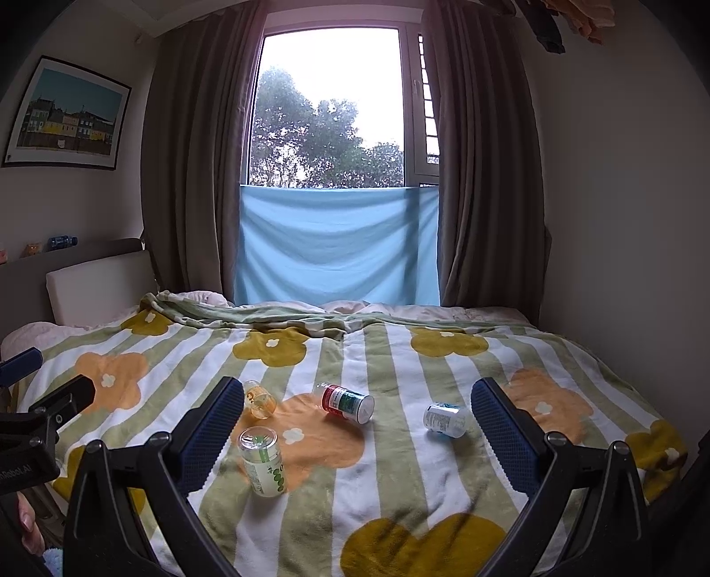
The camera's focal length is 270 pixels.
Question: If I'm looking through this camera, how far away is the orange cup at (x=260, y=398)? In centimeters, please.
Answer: 52.2 centimetres.

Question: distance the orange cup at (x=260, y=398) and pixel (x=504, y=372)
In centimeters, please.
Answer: 60.2 centimetres.

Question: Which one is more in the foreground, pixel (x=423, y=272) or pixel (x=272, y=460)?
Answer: Pixel (x=272, y=460).

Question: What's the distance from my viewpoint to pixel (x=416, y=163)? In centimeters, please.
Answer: 127.9 centimetres.

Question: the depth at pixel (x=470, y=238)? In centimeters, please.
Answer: 115.9 centimetres.

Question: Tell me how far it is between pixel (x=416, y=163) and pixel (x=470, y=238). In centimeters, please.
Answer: 49.7 centimetres.

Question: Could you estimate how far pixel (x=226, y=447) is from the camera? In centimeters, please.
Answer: 42.4 centimetres.

